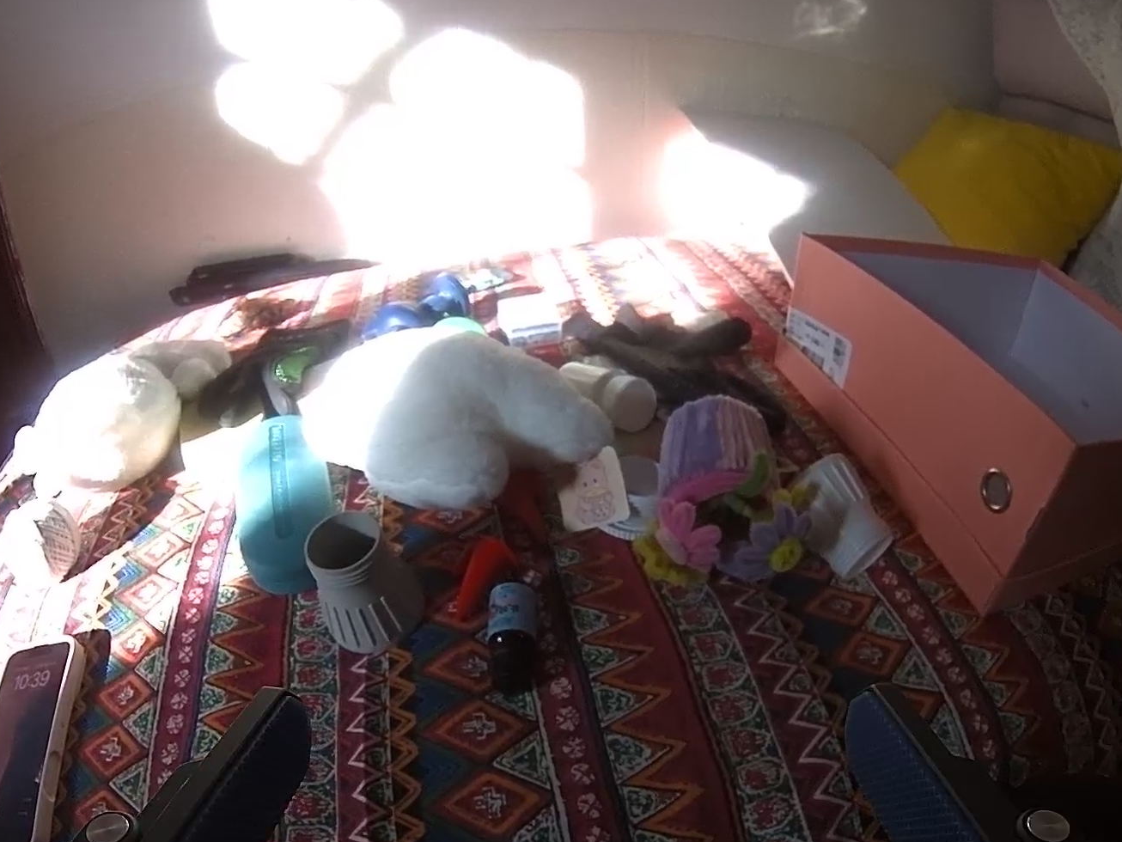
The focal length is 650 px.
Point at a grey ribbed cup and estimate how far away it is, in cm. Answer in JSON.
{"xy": [362, 577], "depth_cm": 29.3}
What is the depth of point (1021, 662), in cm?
30.1
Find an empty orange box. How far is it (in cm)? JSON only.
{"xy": [1003, 401], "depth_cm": 29.2}
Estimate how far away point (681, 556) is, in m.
0.316
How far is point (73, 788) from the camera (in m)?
0.232
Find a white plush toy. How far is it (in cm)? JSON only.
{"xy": [452, 418], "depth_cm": 35.1}
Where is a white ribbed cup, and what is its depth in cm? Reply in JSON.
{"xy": [844, 517], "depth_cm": 34.1}
